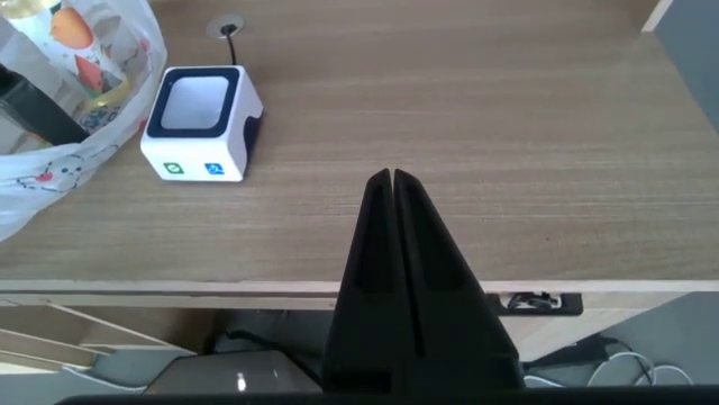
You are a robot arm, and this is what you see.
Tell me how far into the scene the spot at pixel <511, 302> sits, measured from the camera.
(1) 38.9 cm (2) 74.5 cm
1
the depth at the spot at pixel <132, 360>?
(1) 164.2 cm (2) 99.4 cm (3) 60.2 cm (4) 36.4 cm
2
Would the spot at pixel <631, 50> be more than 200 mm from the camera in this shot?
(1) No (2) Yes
2
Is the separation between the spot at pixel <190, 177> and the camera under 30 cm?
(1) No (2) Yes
1
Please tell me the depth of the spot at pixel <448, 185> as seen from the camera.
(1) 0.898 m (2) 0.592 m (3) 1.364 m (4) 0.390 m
4
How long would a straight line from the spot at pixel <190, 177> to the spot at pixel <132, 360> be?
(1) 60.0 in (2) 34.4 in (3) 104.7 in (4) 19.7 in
2
